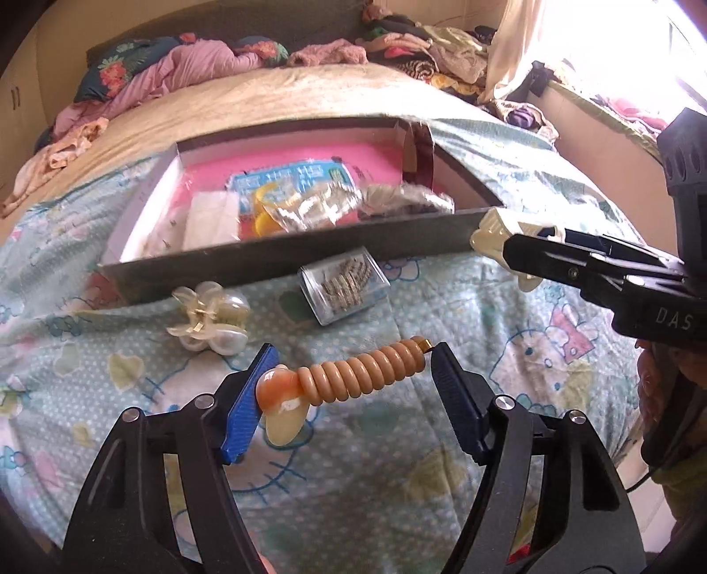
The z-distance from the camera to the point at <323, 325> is 0.155 metres.
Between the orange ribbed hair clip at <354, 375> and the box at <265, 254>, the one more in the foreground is the orange ribbed hair clip.
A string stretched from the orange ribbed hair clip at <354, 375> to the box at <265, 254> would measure 0.085 metres.
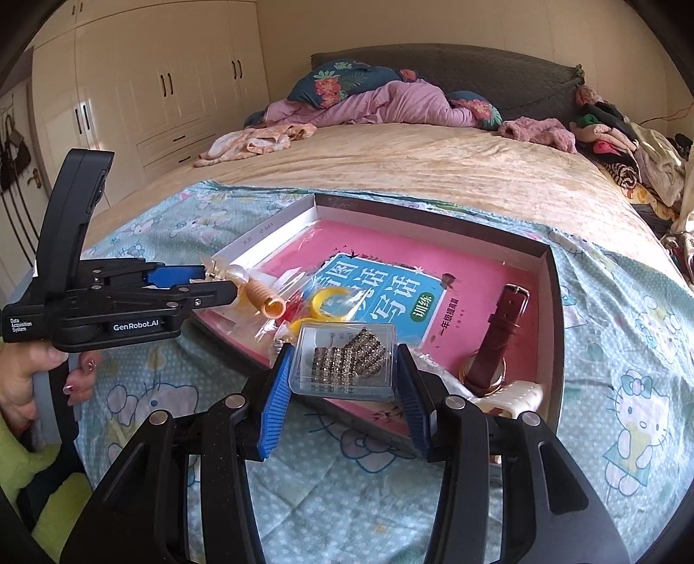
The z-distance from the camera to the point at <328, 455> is 0.136 metres.
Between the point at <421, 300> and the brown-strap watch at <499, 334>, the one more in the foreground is the brown-strap watch at <499, 334>.
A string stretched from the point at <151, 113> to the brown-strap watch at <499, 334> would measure 2.435 metres.
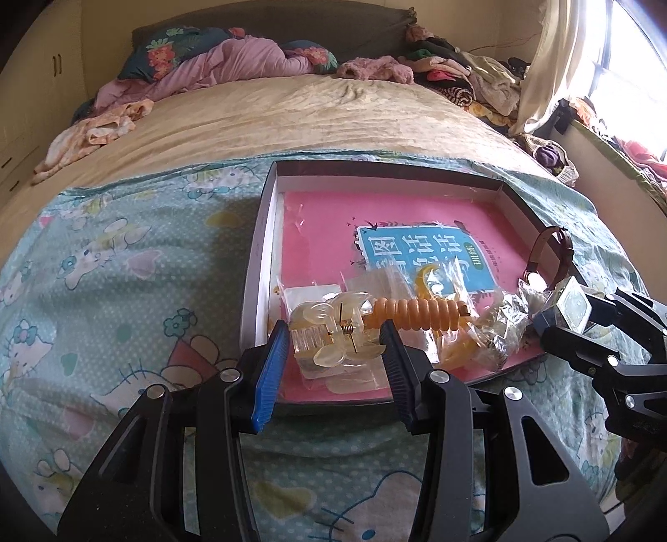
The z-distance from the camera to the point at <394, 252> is 0.212 metres.
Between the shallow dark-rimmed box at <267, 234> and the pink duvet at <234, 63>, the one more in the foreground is the shallow dark-rimmed box.
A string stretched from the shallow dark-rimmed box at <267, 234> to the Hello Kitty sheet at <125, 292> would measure 0.133 metres.
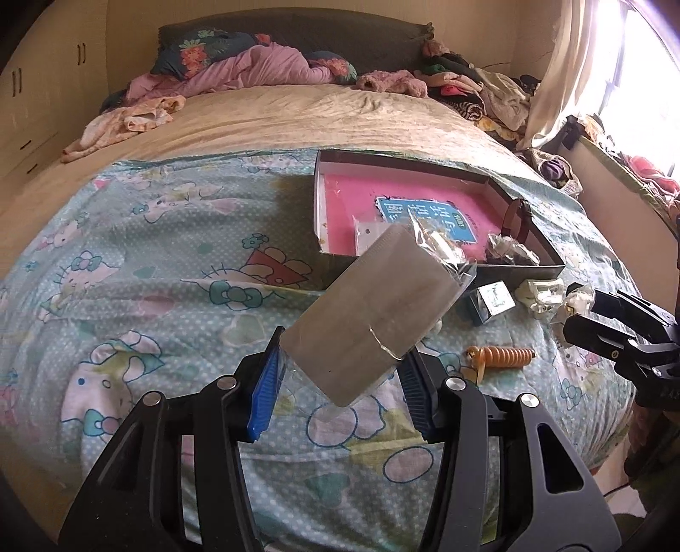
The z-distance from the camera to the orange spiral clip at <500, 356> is 0.181 metres.
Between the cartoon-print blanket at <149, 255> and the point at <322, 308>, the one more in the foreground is the point at <322, 308>.
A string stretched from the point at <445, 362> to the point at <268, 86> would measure 1.442 metres.
